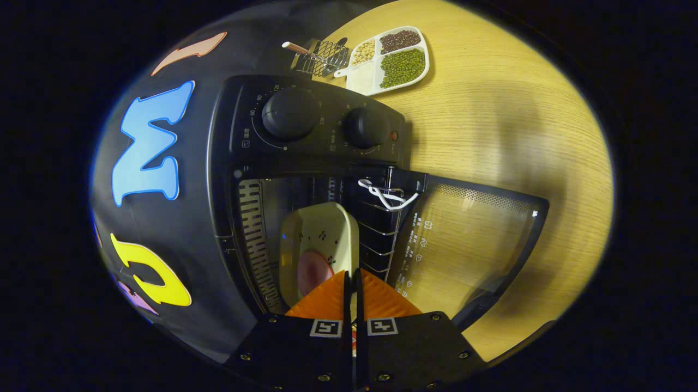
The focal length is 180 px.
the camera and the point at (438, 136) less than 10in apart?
Yes
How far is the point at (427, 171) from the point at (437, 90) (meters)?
0.108m
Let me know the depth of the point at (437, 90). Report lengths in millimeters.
138mm
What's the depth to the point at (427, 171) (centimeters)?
17.3cm
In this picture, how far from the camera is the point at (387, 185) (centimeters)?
16.2cm
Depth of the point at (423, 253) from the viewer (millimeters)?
182mm
